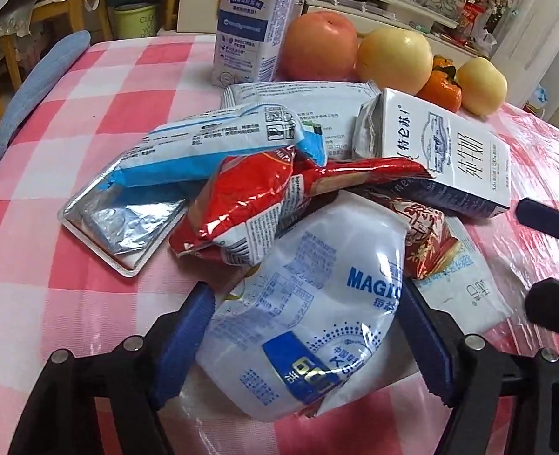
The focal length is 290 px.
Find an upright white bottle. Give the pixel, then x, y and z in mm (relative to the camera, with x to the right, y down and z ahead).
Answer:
(258, 9), at (-18, -149, 155)

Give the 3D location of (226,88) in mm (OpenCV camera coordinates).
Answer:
(-44, -110, 207)

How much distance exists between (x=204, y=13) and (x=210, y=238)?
128.3 cm

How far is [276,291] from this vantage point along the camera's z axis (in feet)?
0.343

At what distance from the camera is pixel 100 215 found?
0.405ft

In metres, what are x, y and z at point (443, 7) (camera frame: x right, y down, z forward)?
(0.820, -1.123, 0.949)

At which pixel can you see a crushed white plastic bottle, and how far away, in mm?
[309, 307], 97 mm

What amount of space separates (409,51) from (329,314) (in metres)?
0.248

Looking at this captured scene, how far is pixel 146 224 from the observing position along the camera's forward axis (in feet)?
0.419

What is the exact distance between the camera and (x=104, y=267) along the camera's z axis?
0.123 meters

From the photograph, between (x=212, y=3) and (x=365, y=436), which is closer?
(x=365, y=436)

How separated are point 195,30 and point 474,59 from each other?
116.3cm

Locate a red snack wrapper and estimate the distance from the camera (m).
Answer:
(253,204), 0.087 m

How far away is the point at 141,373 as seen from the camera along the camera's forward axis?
0.217ft

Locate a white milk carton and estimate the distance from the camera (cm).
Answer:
(444, 153), 15.1 cm

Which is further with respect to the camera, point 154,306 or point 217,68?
point 217,68

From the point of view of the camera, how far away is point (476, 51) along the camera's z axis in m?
1.111

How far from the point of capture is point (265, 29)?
16.8 cm

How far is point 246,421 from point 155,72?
0.905 ft

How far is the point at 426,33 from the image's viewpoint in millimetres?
1074

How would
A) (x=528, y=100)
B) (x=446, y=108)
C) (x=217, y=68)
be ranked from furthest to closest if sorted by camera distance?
(x=528, y=100), (x=446, y=108), (x=217, y=68)

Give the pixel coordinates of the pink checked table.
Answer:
(53,204)

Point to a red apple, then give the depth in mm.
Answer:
[323, 41], 202 mm
